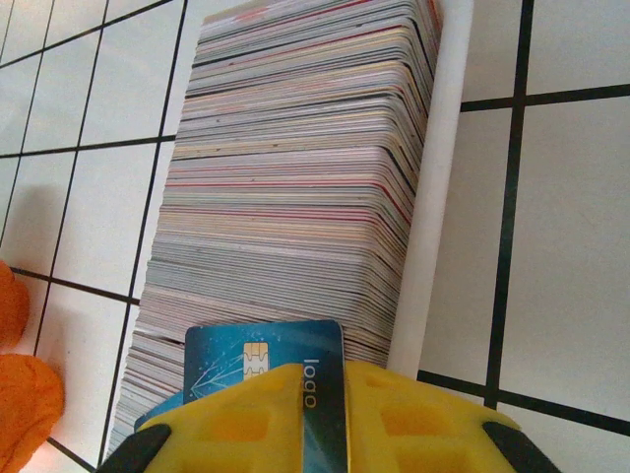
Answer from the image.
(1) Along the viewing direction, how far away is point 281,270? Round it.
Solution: Roughly 11 centimetres
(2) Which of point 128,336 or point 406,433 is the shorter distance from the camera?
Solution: Point 406,433
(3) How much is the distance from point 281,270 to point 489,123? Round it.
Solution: Roughly 9 centimetres
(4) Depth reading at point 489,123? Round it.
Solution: Roughly 14 centimetres
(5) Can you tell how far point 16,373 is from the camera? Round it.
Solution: Roughly 23 centimetres
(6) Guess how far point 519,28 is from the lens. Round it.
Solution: Roughly 14 centimetres
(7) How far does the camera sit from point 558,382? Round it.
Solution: Roughly 12 centimetres
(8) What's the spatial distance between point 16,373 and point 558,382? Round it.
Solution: Roughly 28 centimetres
